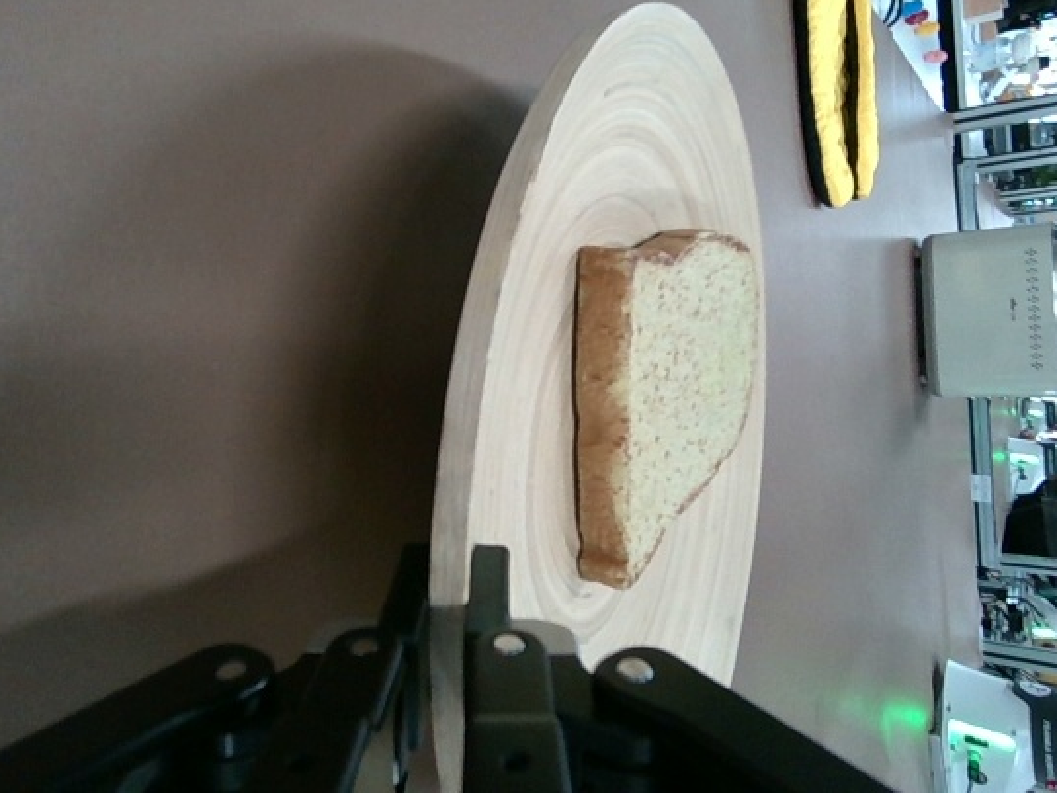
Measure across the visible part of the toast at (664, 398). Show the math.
True span ≈ 11.5 cm
Edge pixels: (661, 543), (669, 230)
Span in pixels = √((669 − 661)² + (543 − 230)²) = 313 px
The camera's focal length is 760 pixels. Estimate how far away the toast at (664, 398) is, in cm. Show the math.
Depth = focal length × true span ÷ span in pixels = 760 × 11.5 ÷ 313 = 27.9 cm
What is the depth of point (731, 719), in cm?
9.9
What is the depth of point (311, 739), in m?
0.089
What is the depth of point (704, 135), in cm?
29.8
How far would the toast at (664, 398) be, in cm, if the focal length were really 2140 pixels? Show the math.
Depth = focal length × true span ÷ span in pixels = 2140 × 11.5 ÷ 313 = 78.6 cm
